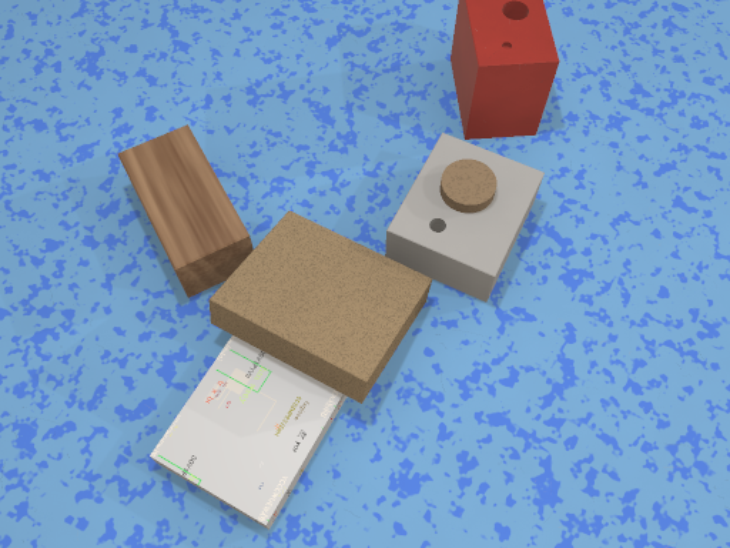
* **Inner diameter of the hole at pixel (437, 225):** 10 millimeters
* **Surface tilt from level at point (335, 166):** 0 degrees
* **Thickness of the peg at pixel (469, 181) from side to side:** 34 millimeters
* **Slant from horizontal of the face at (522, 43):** 0 degrees
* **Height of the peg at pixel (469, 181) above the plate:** 9 millimeters
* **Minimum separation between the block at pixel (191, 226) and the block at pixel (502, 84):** 169 millimeters
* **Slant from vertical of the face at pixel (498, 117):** 0 degrees
